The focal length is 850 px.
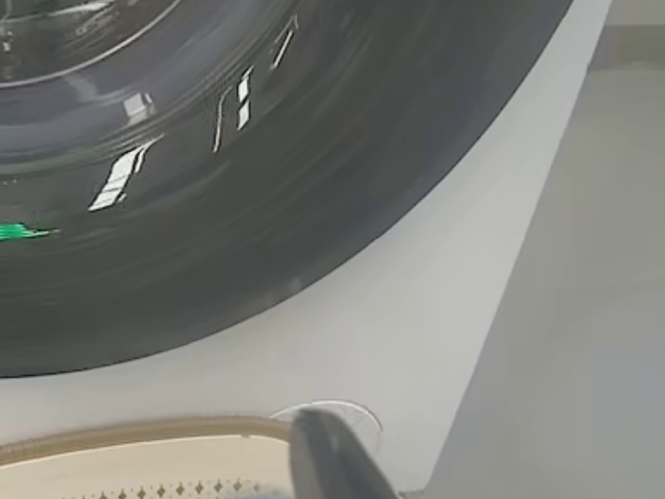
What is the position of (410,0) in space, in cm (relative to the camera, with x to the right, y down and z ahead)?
(2.9, -9.7, 35.1)

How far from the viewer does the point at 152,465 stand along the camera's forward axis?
48.7 cm

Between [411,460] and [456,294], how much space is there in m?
0.15

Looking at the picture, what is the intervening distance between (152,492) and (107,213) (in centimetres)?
20.9

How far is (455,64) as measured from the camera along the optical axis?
0.36 meters

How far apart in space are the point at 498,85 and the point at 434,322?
0.18m

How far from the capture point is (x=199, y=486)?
50.5 cm

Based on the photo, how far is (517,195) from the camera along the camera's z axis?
0.48 metres

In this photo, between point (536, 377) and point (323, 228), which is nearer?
point (323, 228)

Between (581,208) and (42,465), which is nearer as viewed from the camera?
(42,465)

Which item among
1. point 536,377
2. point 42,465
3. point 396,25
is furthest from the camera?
point 536,377

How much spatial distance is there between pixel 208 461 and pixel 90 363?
0.13 metres

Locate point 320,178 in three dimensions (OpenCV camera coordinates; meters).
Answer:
(-0.006, -0.029, 0.375)

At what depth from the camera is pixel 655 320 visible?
2.889 feet

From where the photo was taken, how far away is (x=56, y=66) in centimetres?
38.4

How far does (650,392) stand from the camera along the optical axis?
78.8cm

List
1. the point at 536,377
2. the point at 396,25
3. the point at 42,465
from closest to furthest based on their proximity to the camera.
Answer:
the point at 396,25
the point at 42,465
the point at 536,377

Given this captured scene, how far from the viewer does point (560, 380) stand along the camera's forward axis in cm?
78.3

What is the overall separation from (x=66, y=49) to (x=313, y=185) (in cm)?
13.2

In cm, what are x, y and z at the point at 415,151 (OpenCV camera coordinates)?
(3.3, -4.0, 37.6)

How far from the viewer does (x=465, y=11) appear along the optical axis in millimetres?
352

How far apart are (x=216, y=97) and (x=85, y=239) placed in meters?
0.09
